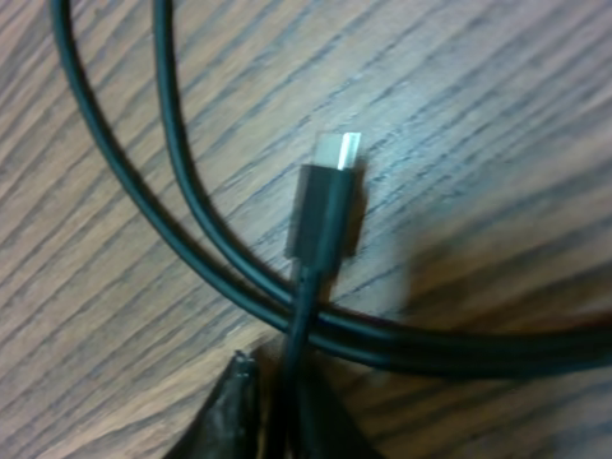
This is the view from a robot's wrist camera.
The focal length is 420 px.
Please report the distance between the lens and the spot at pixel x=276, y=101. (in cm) 10.4
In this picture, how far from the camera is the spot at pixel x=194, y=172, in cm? 10.9
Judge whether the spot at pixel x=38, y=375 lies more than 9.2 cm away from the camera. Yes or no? Yes
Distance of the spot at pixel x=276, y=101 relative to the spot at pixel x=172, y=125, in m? 0.029
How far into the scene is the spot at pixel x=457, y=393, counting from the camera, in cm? 9.3
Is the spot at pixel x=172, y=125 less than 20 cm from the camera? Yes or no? Yes
